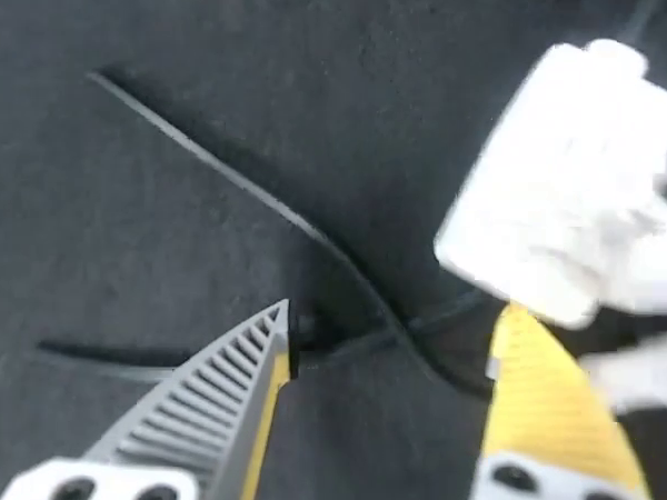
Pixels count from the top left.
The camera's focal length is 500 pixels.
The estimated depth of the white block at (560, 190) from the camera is 0.10 m.
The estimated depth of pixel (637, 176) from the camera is 0.10 m.
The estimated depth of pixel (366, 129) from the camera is 0.12 m.
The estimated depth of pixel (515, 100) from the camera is 0.12 m.
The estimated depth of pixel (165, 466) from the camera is 0.08 m.
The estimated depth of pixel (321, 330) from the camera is 0.13 m.
